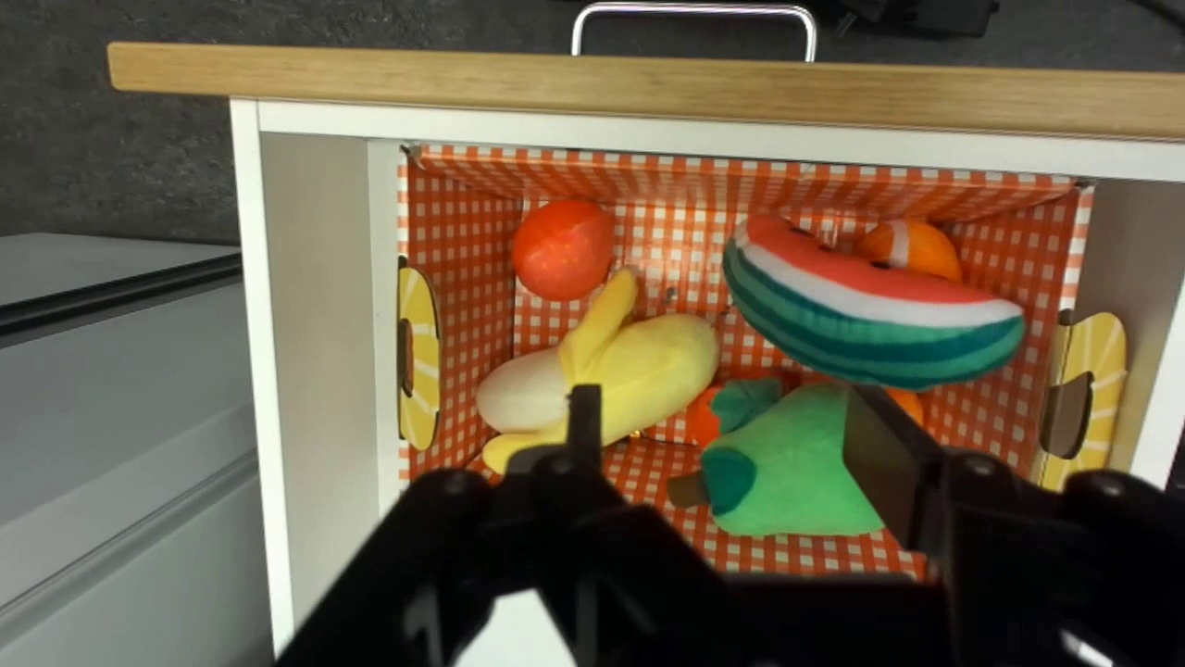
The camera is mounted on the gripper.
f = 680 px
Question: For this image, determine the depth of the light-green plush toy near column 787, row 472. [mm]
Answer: 277

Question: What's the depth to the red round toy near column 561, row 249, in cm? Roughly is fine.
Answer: 33

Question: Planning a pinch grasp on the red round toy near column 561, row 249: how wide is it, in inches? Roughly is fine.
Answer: 2

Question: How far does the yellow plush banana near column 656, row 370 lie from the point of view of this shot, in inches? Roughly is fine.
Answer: 13

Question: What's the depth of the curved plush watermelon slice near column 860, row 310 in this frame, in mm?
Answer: 264

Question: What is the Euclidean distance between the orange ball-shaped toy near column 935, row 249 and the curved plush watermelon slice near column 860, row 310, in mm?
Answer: 69

